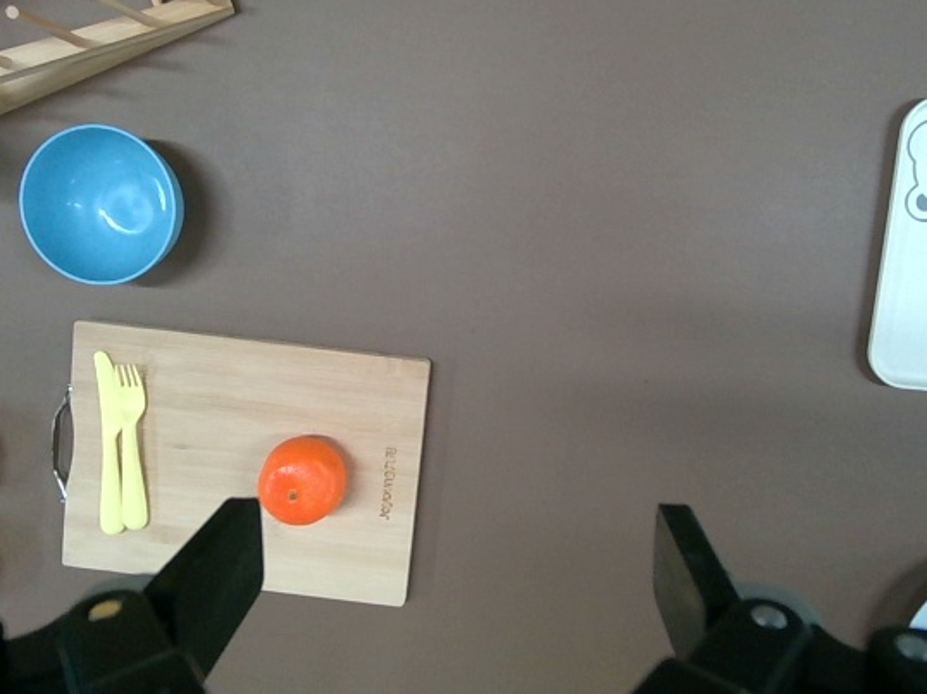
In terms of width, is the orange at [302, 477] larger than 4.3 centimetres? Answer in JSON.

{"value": true}

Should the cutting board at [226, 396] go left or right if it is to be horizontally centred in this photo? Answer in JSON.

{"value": "right"}

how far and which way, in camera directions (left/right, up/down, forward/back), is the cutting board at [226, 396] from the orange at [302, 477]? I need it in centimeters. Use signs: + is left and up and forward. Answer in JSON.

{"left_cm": 8.5, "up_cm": 6.1, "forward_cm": 4.8}

